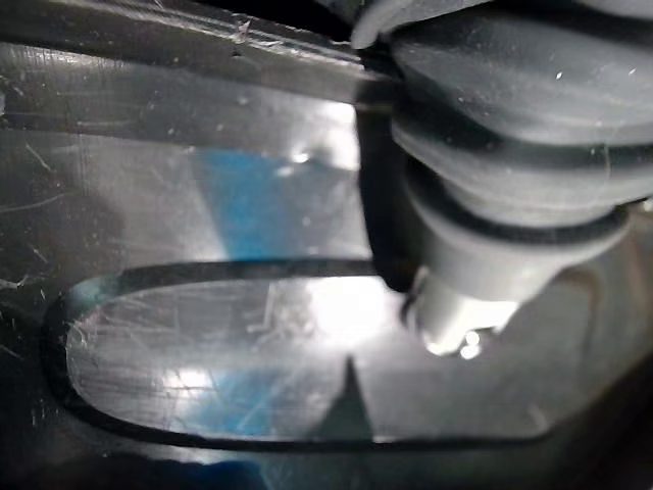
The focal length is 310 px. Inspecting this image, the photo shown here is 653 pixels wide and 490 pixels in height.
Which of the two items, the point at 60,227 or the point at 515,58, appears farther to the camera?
the point at 60,227

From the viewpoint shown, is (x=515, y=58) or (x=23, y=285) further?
(x=23, y=285)

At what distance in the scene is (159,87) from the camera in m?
0.08

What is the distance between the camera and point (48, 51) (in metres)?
0.07

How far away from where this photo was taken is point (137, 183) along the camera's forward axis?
0.315 ft

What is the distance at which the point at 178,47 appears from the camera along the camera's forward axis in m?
0.07

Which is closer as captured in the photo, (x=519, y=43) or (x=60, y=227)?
(x=519, y=43)

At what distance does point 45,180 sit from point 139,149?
27mm

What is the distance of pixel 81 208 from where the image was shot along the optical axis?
95mm

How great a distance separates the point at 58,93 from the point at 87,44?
0.82 inches

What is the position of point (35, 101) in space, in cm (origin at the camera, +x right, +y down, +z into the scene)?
(-7.5, -3.8, 7.6)

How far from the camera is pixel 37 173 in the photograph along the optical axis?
0.08 metres

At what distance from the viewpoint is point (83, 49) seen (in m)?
0.07

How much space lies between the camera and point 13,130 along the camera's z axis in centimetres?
7.7

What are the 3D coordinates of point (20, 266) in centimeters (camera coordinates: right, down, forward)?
(-9.2, 0.4, 9.0)

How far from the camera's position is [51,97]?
0.08 m

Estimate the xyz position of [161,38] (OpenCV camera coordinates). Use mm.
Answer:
(-38, -47, 67)

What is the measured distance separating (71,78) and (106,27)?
2.0 centimetres

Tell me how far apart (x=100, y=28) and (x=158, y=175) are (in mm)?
39

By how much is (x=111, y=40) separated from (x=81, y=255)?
69 mm
